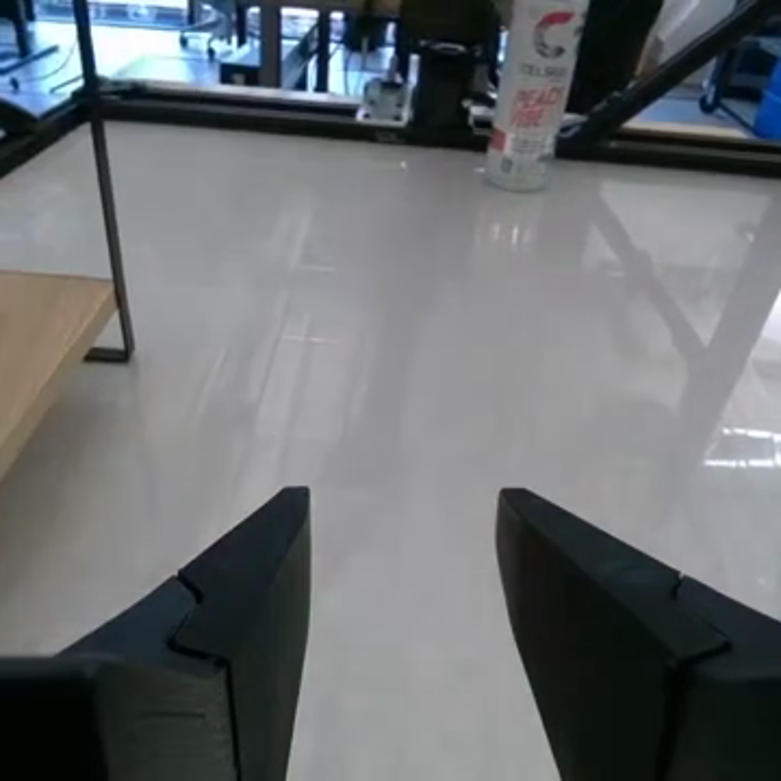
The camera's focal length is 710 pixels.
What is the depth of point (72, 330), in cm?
30.5
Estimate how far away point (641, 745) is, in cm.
6.6
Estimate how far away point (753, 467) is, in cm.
34.2
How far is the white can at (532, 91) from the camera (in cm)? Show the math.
True span ≈ 5.9 cm
Endpoints: (499, 86), (567, 98)
Apparent span = √((567 − 499)² + (98 − 86)²) = 69 px
Distance from the camera = focal length × true span / apparent span = 710 × 5.9 / 69 = 60.7 cm
